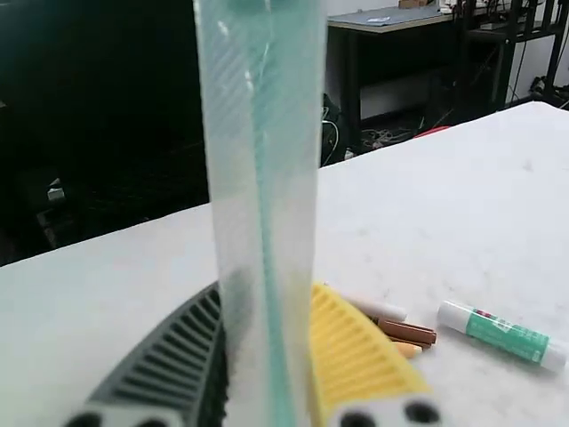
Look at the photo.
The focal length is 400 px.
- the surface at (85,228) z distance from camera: 78.2 centimeters
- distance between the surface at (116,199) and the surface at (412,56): 219.3 centimeters
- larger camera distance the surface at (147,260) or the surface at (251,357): The surface at (147,260)
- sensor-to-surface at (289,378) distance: 12.7 centimeters
